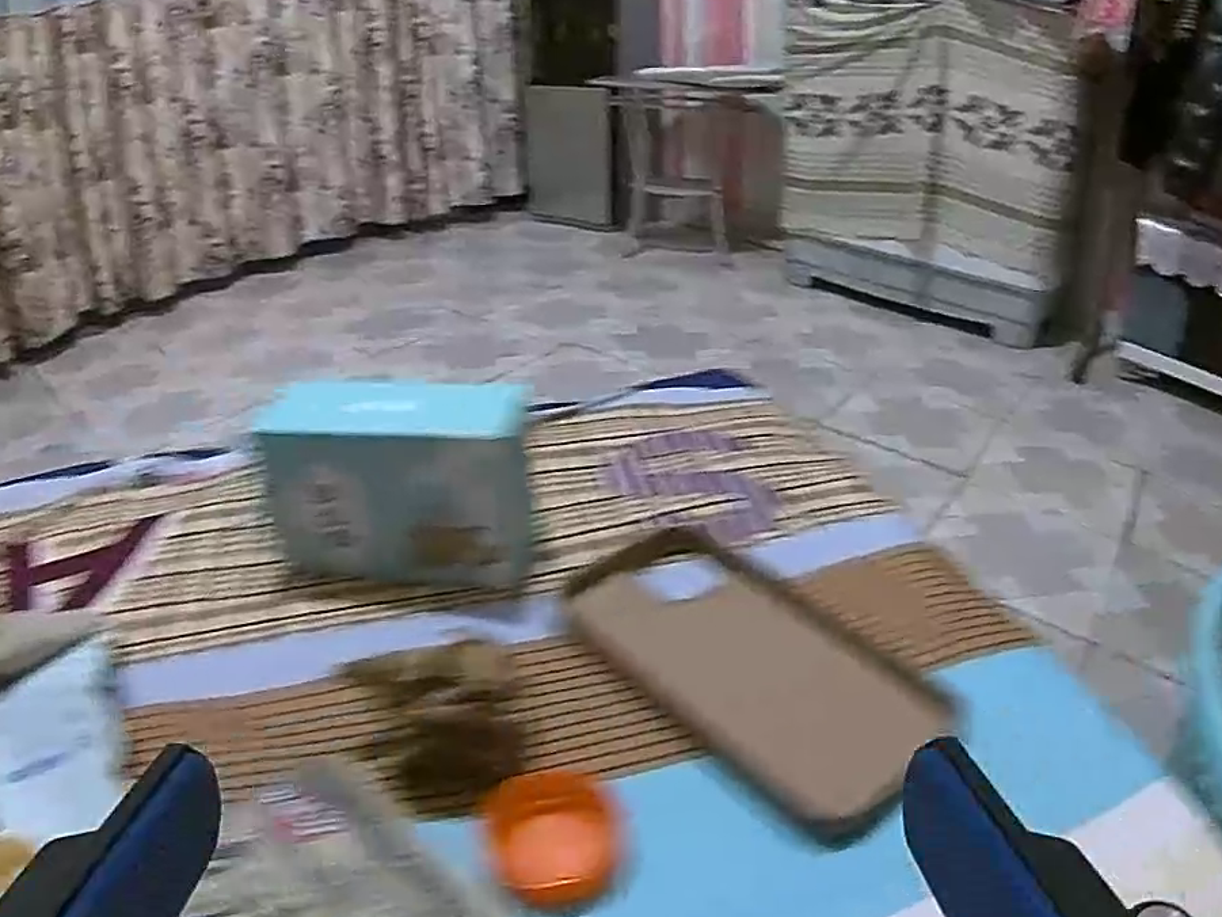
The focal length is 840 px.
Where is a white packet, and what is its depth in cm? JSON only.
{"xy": [49, 739], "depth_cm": 22.6}
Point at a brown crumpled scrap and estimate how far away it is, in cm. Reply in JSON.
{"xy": [449, 712], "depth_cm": 23.4}
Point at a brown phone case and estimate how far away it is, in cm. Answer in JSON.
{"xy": [761, 699], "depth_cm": 27.2}
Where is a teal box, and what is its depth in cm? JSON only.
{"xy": [395, 495], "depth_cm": 32.0}
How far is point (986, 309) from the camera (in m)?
1.847
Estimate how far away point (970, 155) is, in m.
1.684
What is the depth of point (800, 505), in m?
0.375
